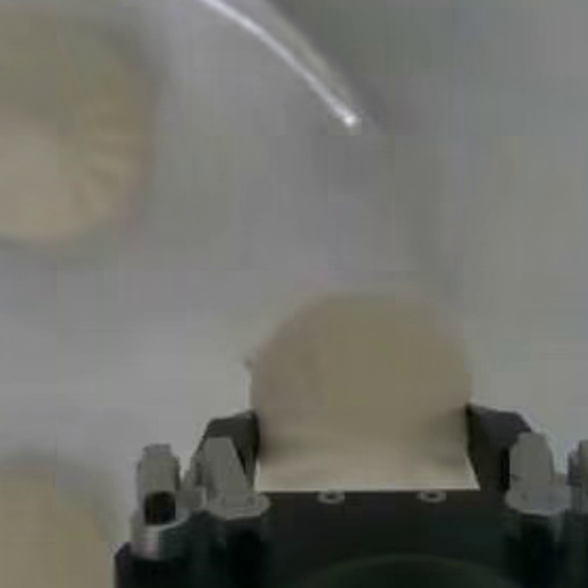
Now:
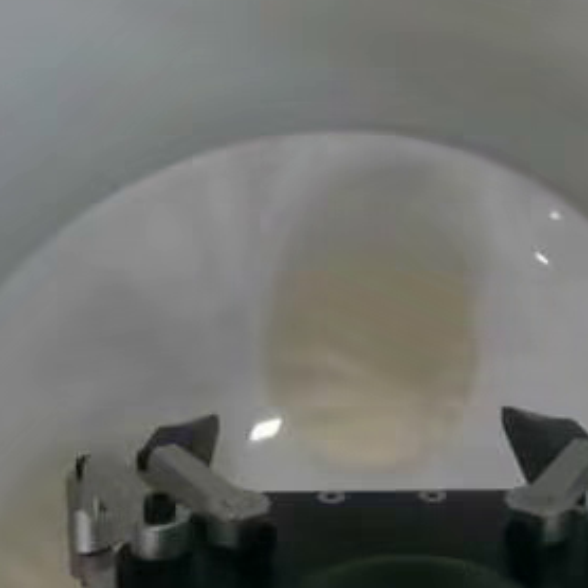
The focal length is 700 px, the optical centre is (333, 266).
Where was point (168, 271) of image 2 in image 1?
out of view
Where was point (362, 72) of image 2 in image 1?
out of view
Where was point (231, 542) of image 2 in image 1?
on the gripper
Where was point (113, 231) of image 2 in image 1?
out of view
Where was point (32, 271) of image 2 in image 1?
out of view
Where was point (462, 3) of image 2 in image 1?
out of view
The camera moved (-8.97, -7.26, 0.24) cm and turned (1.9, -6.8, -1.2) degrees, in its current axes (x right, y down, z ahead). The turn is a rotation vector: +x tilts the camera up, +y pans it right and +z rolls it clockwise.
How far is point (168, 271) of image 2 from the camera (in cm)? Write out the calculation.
Same point in image 1: out of view, so can't triangulate
Depth ≈ 23.4 cm
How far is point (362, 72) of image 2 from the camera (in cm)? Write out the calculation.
Same point in image 1: out of view, so can't triangulate
Depth ≈ 26.8 cm
